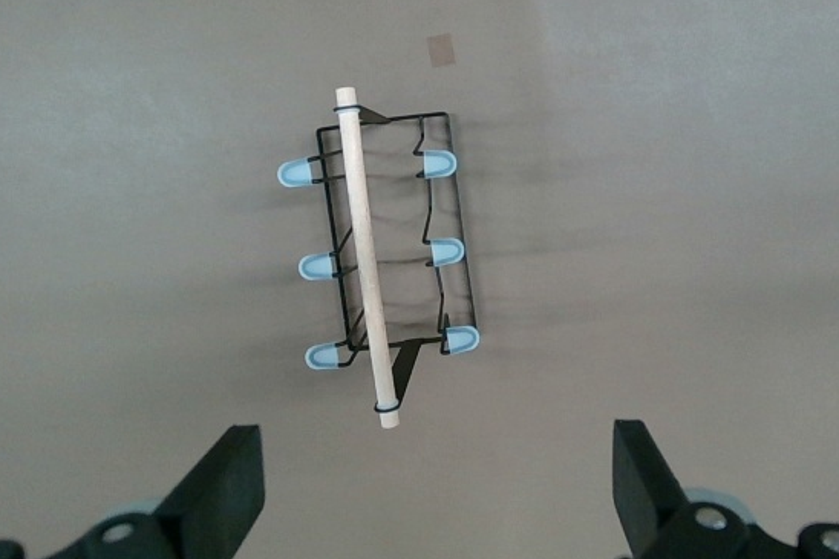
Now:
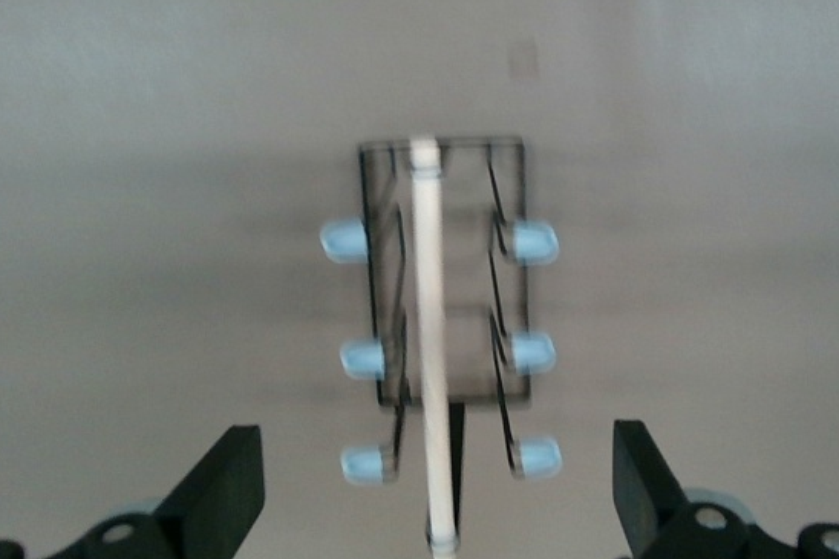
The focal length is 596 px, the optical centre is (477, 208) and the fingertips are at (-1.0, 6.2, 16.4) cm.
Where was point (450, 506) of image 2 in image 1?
[391, 380]
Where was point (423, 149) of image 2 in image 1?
[343, 91]
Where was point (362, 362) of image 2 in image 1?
[315, 269]
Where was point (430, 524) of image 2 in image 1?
[377, 397]
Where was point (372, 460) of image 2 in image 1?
[330, 352]
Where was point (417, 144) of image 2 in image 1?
[339, 89]
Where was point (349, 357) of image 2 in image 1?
[306, 269]
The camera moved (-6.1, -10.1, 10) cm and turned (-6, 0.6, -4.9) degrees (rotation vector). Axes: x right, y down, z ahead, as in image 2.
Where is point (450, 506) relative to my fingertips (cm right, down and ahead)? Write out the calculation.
In image 1: (391, 380)
Lens distortion: small
Corrected for the turn = (391, 380) rotated by (6, -0.6, 4.9) degrees = (375, 306)
Disparity in y = 306 - 506 = -200 px
Pixels from centre = 306 - 208 = 98 px
Depth = (focal length * move down - pixels from centre * move ahead) / disparity = (596 * (-10.1) - 98 * 10) / (-200) = (-6019.6 - 980) / (-200) = -6999.6 / (-200) = 35.0 cm
Right of the camera = (x - centre x) * depth / focal length = (450 - 477) * 35.0 / 596 = -1.6 cm
Down from the camera = (y - centre y) * depth / focal length = (506 - 208) * 35.0 / 596 = 17.5 cm
From the fingertips = (right, down, depth) - fingertips = (-1.6, 17.5, 35.0) - (-1.0, 6.2, 16.4) = (-0.6, 11.3, 18.6) cm
Would closing now pinch that exact spot? no
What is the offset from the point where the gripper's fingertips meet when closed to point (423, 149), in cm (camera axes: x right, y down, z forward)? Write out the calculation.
In image 1: (343, 91)
Lens distortion: small
Corrected for the turn = (343, 91) rotated by (6, -0.6, 4.9) degrees = (346, 13)
Disparity in y = 13 - 149 = -136 px
Pixels from centre = 13 - 208 = -195 px
Depth = (focal length * move down - pixels from centre * move ahead) / disparity = (596 * (-10.1) - (-195) * 10) / (-136) = (-6019.6 - (-1950)) / (-136) = -4069.6 / (-136) = 29.9 cm
Right of the camera = (x - centre x) * depth / focal length = (423 - 477) * 29.9 / 596 = -2.7 cm
Down from the camera = (y - centre y) * depth / focal length = (149 - 208) * 29.9 / 596 = -3.0 cm
From the fingertips = (right, down, depth) - fingertips = (-2.7, -3.0, 29.9) - (-1.0, 6.2, 16.4) = (-1.7, -9.2, 13.5) cm
Would closing now pinch that exact spot? no
